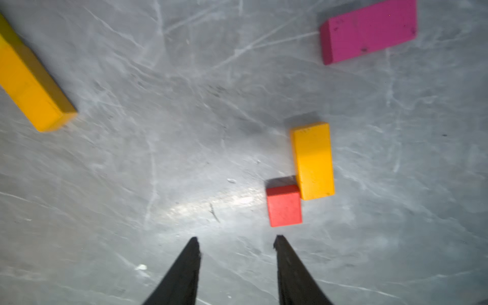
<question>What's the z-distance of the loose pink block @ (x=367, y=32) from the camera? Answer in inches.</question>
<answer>approximately 4.9 in</answer>
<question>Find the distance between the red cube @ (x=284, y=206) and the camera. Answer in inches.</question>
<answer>approximately 6.1 in</answer>
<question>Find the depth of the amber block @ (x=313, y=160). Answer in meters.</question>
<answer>approximately 0.145 m</answer>
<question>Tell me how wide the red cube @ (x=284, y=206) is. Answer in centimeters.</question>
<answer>approximately 3.0 cm</answer>
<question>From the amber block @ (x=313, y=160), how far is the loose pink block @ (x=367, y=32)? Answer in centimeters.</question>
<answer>approximately 9.6 cm</answer>
